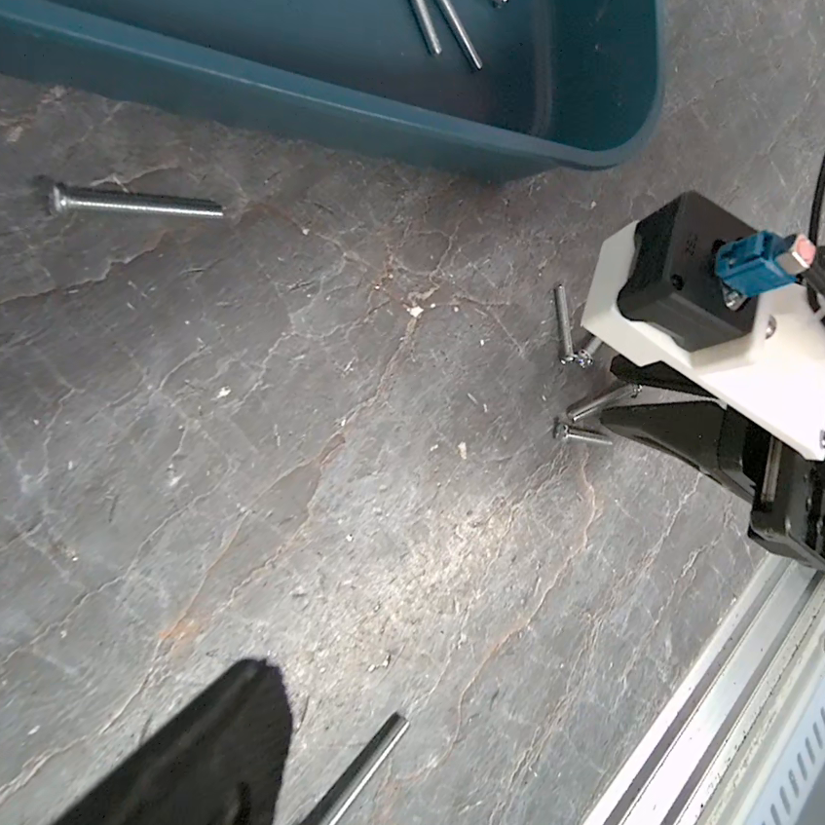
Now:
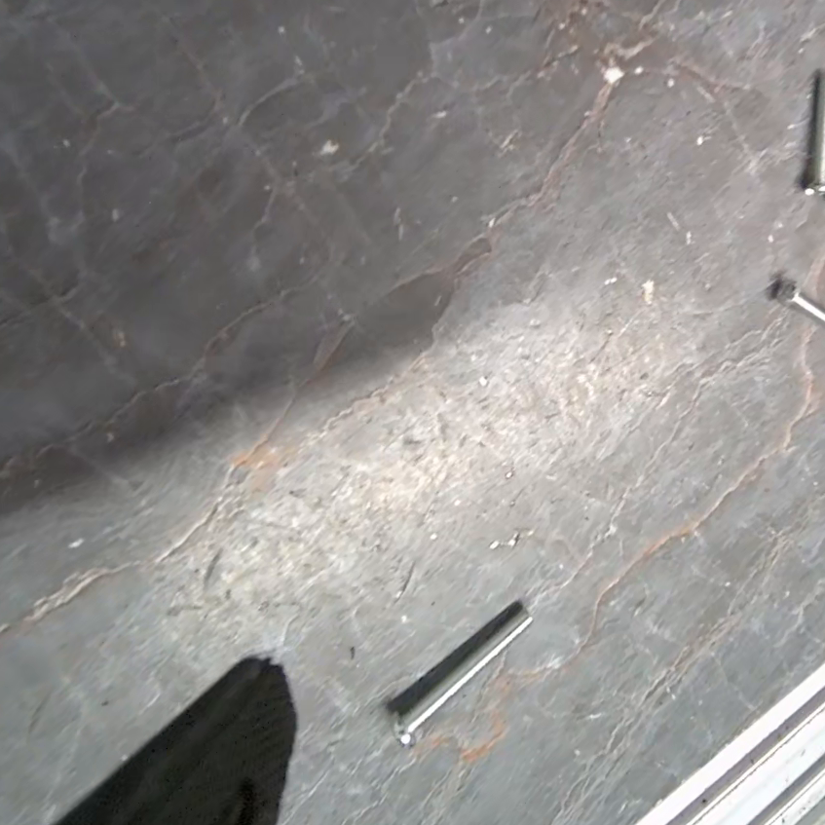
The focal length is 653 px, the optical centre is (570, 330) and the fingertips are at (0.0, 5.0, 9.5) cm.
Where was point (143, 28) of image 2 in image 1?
[92, 338]
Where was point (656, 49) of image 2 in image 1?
[442, 290]
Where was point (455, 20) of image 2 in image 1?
[305, 296]
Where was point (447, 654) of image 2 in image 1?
[343, 772]
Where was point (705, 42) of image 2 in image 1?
[475, 280]
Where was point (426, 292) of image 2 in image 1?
[300, 480]
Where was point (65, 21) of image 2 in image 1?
[38, 342]
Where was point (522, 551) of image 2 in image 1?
[394, 669]
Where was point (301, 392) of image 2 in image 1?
[211, 571]
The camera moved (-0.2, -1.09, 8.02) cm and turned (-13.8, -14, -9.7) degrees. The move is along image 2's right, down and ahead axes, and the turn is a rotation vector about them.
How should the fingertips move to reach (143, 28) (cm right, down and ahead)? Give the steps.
Match in image 1: (92, 338)
Lens distortion: small
Corrected for the turn = (92, 338) rotated by (13.8, 14, 9.7) degrees = (308, 126)
Parallax in x = 308 − 143 = 165 px
Pixels from centre = 308 − 570 = -262 px
Depth = (focal length × move right − pixels from centre × move ahead) ÷ parallax = (653 × (-0.2) − (-262) × 8.02) ÷ 165 = (-130.6 − (-2101.24)) ÷ 165 = 1970.64 ÷ 165 = 11.9 cm
Right of the camera ≈ -7.8 cm
Down from the camera ≈ -5.2 cm
From the fingertips = (right, down, depth) − fingertips = (-7.8, -5.2, 11.9) − (0.0, 5.0, 9.5) = (-7.8, -10.2, 2.4) cm
Would the fingertips close on that exact spot? no
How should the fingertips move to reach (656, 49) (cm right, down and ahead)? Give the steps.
Match in image 1: (442, 290)
Lens distortion: small, but non-square pixels can throw off triangulation
Depth by eye ≈ 16.8 cm
Right of the camera ≈ 2.2 cm
Down from the camera ≈ -6.8 cm
From the fingertips = (right, down, depth) − fingertips = (2.2, -6.8, 16.8) − (0.0, 5.0, 9.5) = (2.2, -11.8, 7.3) cm
Would the fingertips close on that exact spot? no
